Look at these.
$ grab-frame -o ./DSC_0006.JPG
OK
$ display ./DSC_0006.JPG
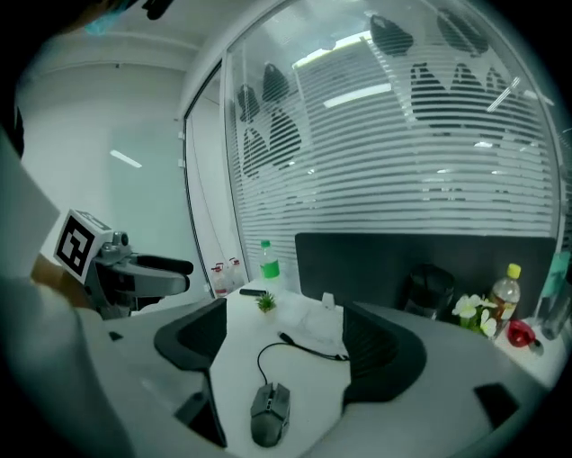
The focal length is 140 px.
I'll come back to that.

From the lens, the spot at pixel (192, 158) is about 135.7 cm away.
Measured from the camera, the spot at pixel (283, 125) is 45.7 cm away.
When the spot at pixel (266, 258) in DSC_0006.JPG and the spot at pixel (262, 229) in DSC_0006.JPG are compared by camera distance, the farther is the spot at pixel (262, 229) in DSC_0006.JPG.
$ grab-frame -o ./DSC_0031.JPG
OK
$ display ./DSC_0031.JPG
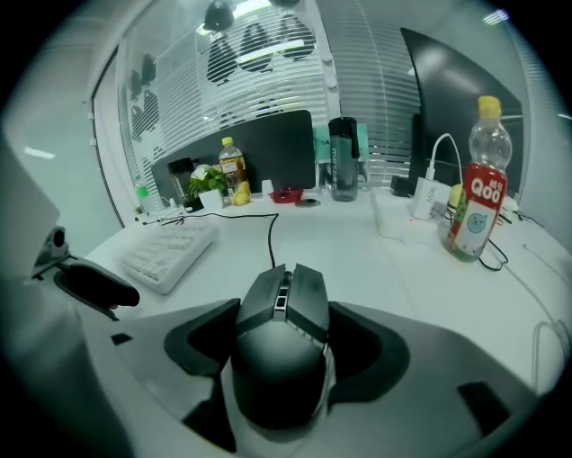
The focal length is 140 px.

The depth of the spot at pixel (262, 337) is 7.5 cm.
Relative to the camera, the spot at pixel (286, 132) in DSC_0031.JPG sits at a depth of 34.6 cm.
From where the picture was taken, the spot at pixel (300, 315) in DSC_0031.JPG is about 8.2 cm away.
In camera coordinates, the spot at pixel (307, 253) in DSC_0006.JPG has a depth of 39.6 cm.
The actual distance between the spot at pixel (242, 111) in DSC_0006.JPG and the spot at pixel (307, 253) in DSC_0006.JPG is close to 77.8 cm.
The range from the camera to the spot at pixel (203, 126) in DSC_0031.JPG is 43.3 cm.
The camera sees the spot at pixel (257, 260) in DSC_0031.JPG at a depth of 17.6 cm.
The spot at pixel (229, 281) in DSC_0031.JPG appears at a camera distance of 14.7 cm.
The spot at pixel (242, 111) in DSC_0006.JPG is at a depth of 57.3 cm.
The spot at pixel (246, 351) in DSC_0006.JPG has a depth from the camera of 26.1 cm.
